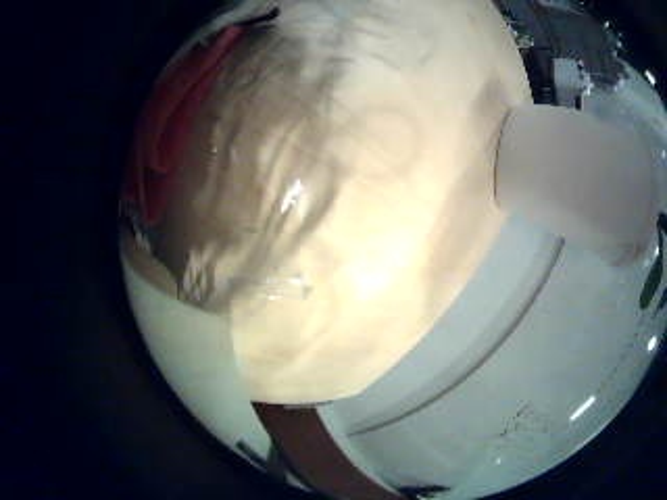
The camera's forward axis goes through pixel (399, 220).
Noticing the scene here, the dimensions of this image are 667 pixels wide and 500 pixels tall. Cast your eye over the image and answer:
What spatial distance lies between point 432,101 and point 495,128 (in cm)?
10.2

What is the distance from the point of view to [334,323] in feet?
0.39

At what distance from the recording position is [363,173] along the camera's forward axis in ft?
0.28

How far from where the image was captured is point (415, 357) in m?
0.62

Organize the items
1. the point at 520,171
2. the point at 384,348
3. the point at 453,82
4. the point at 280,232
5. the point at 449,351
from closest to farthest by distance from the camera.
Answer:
the point at 280,232 → the point at 453,82 → the point at 520,171 → the point at 384,348 → the point at 449,351

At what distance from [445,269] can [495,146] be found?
16.2cm

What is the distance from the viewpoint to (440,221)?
145mm

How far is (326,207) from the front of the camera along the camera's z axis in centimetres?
8.2

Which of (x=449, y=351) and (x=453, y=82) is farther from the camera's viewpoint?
(x=449, y=351)

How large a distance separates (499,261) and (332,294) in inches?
27.59

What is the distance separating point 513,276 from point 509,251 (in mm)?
110

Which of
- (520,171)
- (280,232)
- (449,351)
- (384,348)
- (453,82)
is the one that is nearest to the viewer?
(280,232)

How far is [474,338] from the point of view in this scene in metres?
0.53

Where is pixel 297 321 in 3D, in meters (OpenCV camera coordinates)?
(-0.081, 0.080, 0.095)

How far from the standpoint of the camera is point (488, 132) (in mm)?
139

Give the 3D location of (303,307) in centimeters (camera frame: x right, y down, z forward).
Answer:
(-7.2, 6.4, 9.4)

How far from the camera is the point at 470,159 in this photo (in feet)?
0.45

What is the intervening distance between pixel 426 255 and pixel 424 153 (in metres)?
0.10

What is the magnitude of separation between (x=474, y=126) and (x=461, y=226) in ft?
0.35

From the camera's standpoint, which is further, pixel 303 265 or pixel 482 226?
pixel 482 226

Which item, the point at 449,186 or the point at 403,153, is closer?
the point at 403,153

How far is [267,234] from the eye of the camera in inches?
2.64

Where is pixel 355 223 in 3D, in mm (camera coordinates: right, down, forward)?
(-28, 2, 96)
